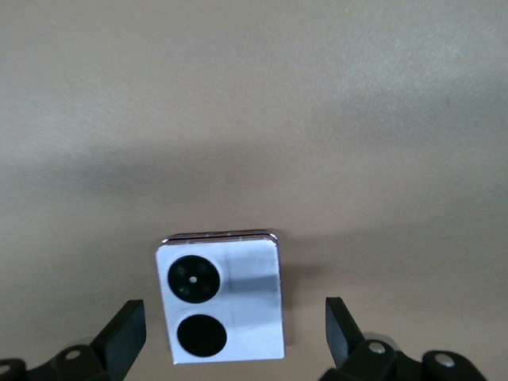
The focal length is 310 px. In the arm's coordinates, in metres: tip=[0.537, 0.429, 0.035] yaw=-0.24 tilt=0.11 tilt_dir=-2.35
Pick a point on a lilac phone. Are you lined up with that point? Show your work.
Lilac phone: at (221, 298)
Going straight down, the gripper lands at: (238, 287)
Error right in the image ≈ -0.012 m
Error up in the image ≈ -0.007 m
Image right, in the arm's axes = (cos(yaw), sin(yaw)) = (cos(-0.24), sin(-0.24)) = (0.971, -0.238)
Image up, in the arm's axes = (-sin(yaw), cos(yaw)) = (0.238, 0.971)
Move = error right · image right + error up · image up = -0.012 · (0.971, -0.238) + (-0.007) · (0.238, 0.971) = (-0.013, -0.004) m
New position = tip + move = (0.537, 0.429) + (-0.013, -0.004) = (0.524, 0.425) m
Length of the move = √((-0.013)² + (-0.004)²) = 0.014 m
Lined up (within 0.02 m)? 0.014 < 0.02, so yes
